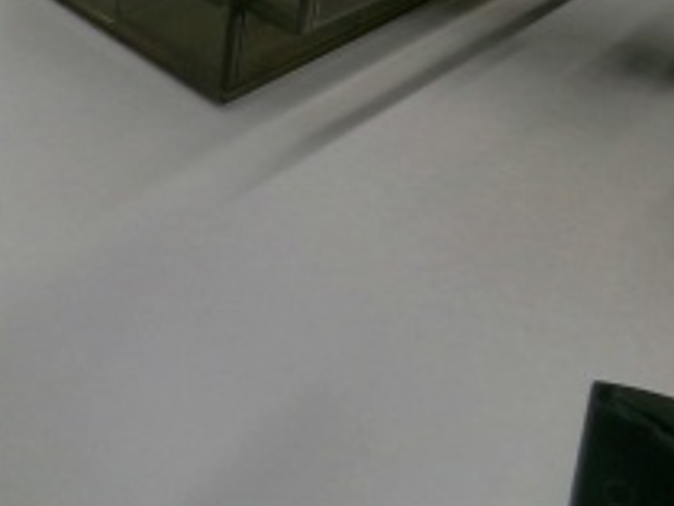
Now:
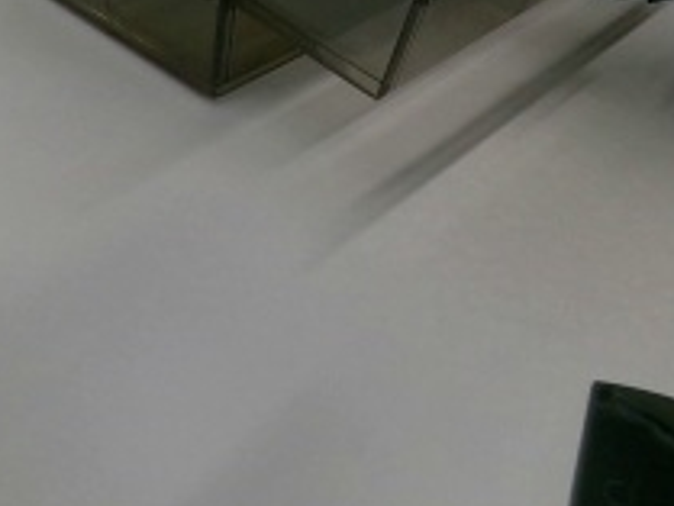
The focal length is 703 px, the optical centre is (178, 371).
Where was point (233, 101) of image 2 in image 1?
[241, 107]
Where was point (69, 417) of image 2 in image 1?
[78, 418]
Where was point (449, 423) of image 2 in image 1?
[455, 429]
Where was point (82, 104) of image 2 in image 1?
[91, 109]
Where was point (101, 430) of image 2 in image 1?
[110, 432]
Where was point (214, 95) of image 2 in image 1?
[222, 101]
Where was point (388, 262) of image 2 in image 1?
[395, 268]
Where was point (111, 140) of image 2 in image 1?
[120, 144]
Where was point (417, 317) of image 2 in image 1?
[423, 323]
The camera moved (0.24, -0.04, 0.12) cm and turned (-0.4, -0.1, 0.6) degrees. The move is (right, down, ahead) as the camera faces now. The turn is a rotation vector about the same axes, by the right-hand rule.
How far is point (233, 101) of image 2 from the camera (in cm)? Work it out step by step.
Same point in image 1: (241, 107)
Lens distortion: small
With the camera's turn undone = (241, 107) rotated by (0.4, 0.1, -0.6) degrees = (240, 101)
Disparity in x = 240 - 233 = 7 px, too small to triangulate
Depth by eye ≈ 25.6 cm
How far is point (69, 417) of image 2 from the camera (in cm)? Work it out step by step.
Same point in image 1: (78, 418)
Lens distortion: small
With the camera's turn undone = (78, 418) rotated by (0.4, 0.1, -0.6) degrees = (80, 414)
Disparity in x = 80 - 69 = 11 px
Pixels from centre = 80 - 178 = -98 px
Depth = (focal length · move right - pixels from centre · move ahead) / disparity = (703 · 0.24 - (-98) · 0.12) / 11 = (168.72 - (-11.76)) / 11 = 180.48 / 11 = 16.4 cm
